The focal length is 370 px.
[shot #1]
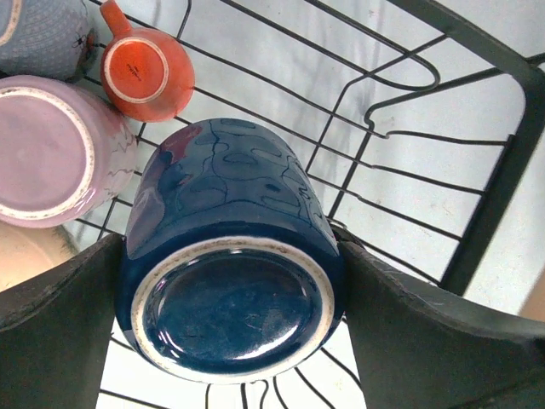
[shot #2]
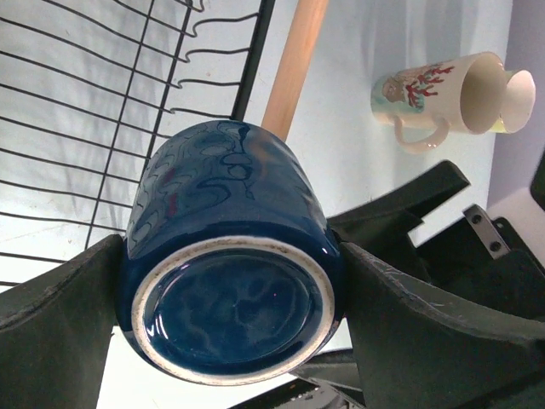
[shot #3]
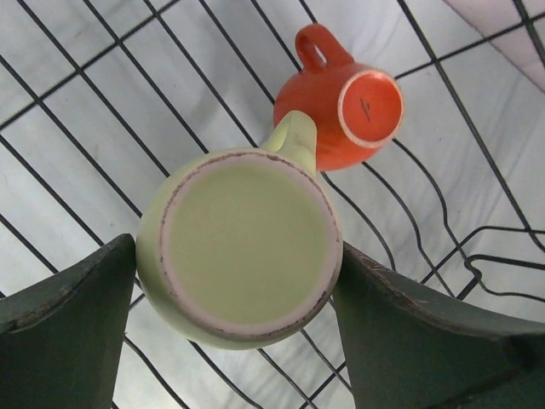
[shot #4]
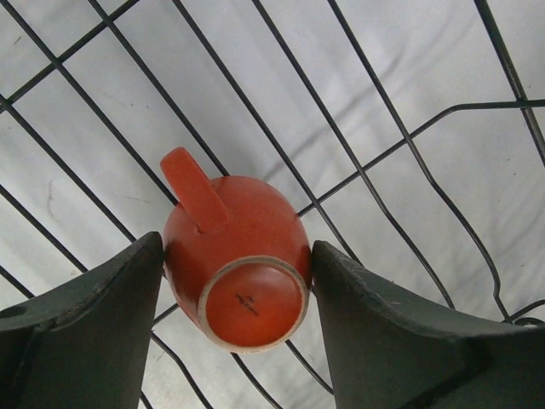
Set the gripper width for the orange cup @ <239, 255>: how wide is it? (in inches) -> 2.1 inches
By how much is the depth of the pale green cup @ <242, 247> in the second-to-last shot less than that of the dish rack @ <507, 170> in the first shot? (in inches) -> 2.9 inches
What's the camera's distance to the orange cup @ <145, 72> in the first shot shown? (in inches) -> 8.8 inches
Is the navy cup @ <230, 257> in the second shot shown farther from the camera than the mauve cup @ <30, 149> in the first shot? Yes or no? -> no
